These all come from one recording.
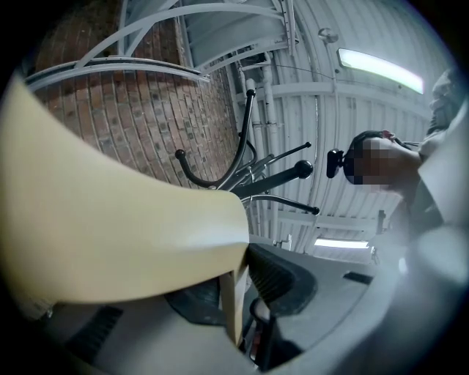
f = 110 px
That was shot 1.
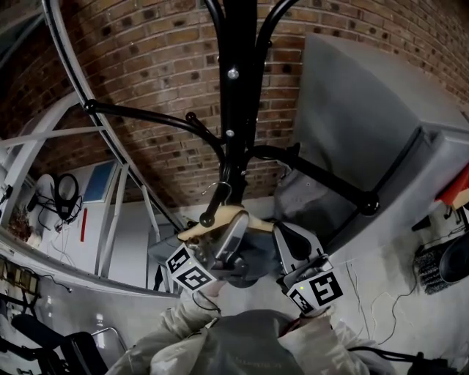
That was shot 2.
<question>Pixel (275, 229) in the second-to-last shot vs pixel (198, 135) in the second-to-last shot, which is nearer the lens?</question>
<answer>Pixel (198, 135) in the second-to-last shot.</answer>
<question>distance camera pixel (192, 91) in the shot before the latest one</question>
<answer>Approx. 601 millimetres.</answer>
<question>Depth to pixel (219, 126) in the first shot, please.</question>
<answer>Approx. 917 millimetres.</answer>
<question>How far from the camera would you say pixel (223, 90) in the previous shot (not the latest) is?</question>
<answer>Approx. 893 millimetres.</answer>
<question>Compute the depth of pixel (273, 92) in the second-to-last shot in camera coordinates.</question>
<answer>Approx. 966 millimetres.</answer>
